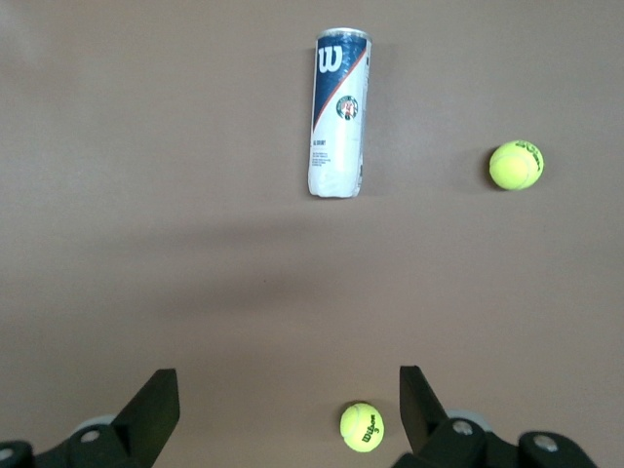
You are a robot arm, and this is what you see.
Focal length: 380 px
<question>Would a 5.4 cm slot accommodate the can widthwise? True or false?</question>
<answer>False</answer>
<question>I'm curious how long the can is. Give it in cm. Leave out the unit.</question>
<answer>21.5</answer>
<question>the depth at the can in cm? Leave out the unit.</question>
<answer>49.5</answer>
